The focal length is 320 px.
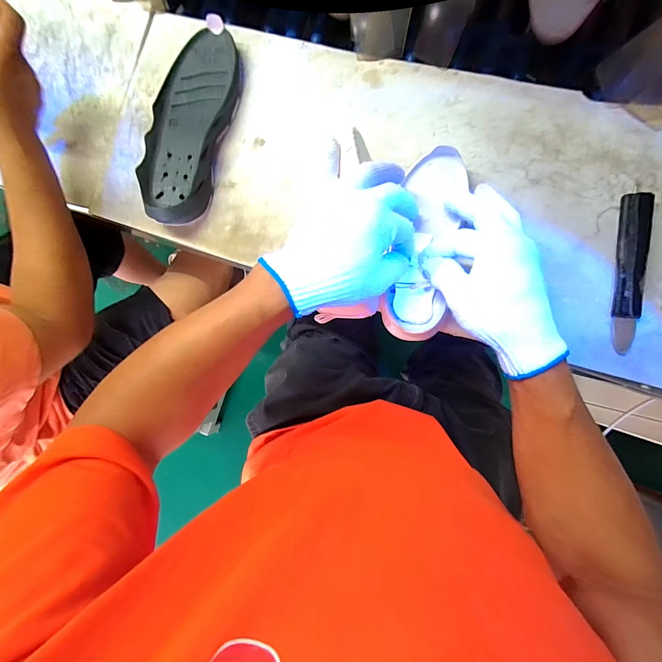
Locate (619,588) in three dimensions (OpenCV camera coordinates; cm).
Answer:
(24.1, 21.5, 26.9)

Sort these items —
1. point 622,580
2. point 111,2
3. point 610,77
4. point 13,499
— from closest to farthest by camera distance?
point 13,499 < point 622,580 < point 610,77 < point 111,2

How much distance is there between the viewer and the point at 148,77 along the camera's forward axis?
448mm

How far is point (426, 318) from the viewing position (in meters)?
0.350

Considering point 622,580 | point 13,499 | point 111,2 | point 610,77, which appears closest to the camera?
point 13,499

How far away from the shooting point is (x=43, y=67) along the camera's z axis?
18.73 inches

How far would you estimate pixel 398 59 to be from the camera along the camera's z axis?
39.4 centimetres

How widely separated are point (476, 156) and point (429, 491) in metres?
0.371

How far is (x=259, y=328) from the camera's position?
277 mm

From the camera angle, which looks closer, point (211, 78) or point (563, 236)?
point (563, 236)

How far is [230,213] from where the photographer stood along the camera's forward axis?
0.419m

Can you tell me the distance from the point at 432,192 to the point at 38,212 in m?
0.460

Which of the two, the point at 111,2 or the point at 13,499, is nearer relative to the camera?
the point at 13,499

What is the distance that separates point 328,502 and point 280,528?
0.165ft

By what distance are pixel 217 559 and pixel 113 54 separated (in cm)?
64.7

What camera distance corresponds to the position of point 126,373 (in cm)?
28.0

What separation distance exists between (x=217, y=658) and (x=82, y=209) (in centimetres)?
53.2

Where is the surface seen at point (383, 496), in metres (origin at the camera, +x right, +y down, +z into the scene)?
(0.049, 0.155, 0.301)

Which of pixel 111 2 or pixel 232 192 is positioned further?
pixel 111 2

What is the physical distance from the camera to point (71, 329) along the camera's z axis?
1.389ft

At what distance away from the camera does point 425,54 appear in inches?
16.77

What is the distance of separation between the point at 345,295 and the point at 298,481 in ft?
0.691

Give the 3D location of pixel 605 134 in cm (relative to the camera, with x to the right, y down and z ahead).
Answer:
(30.4, -21.9, 35.7)
